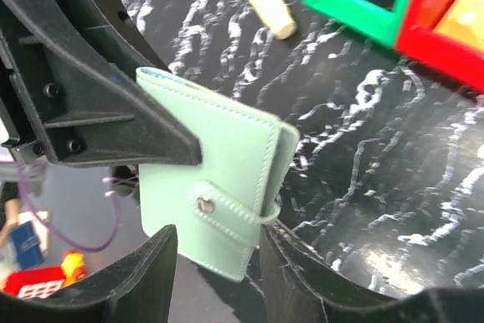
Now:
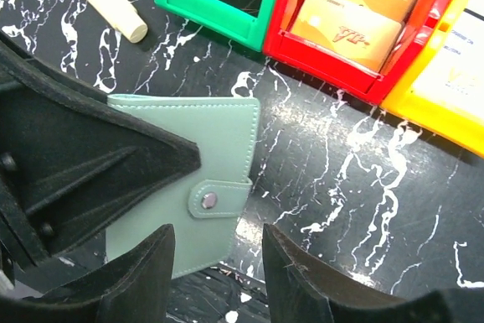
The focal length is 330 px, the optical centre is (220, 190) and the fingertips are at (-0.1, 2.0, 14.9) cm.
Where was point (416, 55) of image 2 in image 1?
out of view
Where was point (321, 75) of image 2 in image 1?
[460, 78]
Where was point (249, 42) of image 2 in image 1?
[384, 40]
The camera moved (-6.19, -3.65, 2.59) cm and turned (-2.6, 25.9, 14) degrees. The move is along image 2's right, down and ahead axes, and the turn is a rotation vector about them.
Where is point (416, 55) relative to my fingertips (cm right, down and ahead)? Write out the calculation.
Match in image 1: out of view, so can't triangulate
Depth by eye ≈ 25.1 cm
Right of the camera ≈ 15.1 cm
Down from the camera ≈ -10.4 cm
From the fingertips = (right, down, depth) − fingertips = (15.1, -10.4, 25.1) − (-0.1, 2.0, 14.9) = (15.2, -12.4, 10.2) cm
Would closing now pinch that exact spot? no
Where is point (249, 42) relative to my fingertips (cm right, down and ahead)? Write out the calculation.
Match in image 1: (384, 40)
Lens distortion: small
With the camera's turn undone = (384, 40) rotated by (2.6, -25.9, -14) degrees = (187, 19)
Shift in x = 187 − 249 = -62 px
Pixels from centre = 187 − 220 = -33 px
Depth = (focal length × move right − pixels from centre × move ahead) / shift = (330 × (-6.19) − (-33) × 2.59) / (-62) = (-2042.7 − (-85.47)) / (-62) = -1957.23 / (-62) = 31.6 cm
Right of the camera = (x − centre x) × depth / focal length = (249 − 220) × 31.6 / 330 = 2.8 cm
Down from the camera = (y − centre y) × depth / focal length = (42 − 190) × 31.6 / 330 = -14.2 cm
From the fingertips = (right, down, depth) − fingertips = (2.8, -14.2, 31.6) − (-0.1, 2.0, 14.9) = (2.9, -16.2, 16.7) cm
Would closing now pinch that exact spot? no
